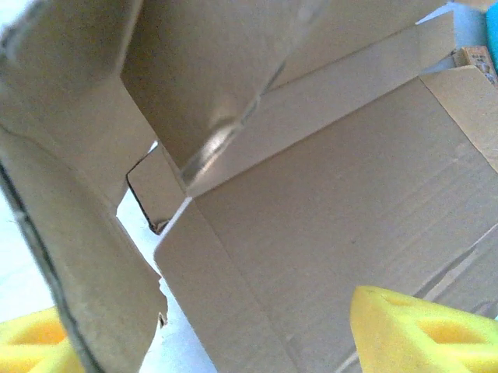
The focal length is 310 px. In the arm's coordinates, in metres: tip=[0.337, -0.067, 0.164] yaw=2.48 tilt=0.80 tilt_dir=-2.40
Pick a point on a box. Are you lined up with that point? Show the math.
Box: pixel (346, 186)
Going straight down, the gripper lands at: (214, 296)
Offset right in the picture ≈ 0.113 m
Offset up in the picture ≈ 0.091 m
Picture right, in the arm's axes = (cos(yaw), sin(yaw)) = (cos(2.48), sin(2.48)) = (-0.789, 0.614)
Picture up, in the arm's axes = (-sin(yaw), cos(yaw)) = (-0.614, -0.789)
Move = offset right × picture right + offset up × picture up = 0.113 × (-0.789, 0.614) + 0.091 × (-0.614, -0.789) = (-0.145, -0.002) m
New position = tip + move = (0.337, -0.067) + (-0.145, -0.002) = (0.192, -0.069) m
Length of the move = √((-0.145)² + (-0.002)²) = 0.145 m
Lined up (within 0.02 m)? 0.145 ≥ 0.02, so no
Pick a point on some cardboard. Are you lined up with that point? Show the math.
Cardboard: pixel (379, 201)
Going straight down, the gripper lands at: (214, 296)
Offset right in the picture ≈ 0.144 m
Offset up in the picture ≈ 0.078 m
Picture right, in the arm's axes = (cos(yaw), sin(yaw)) = (cos(2.48), sin(2.48)) = (-0.789, 0.614)
Picture up, in the arm's axes = (-sin(yaw), cos(yaw)) = (-0.614, -0.789)
Move = offset right × picture right + offset up × picture up = 0.144 × (-0.789, 0.614) + 0.078 × (-0.614, -0.789) = (-0.162, 0.027) m
New position = tip + move = (0.337, -0.067) + (-0.162, 0.027) = (0.175, -0.040) m
Length of the move = √((-0.162)² + 0.027²) = 0.164 m
Lined up (within 0.02 m)? 0.164 ≥ 0.02, so no
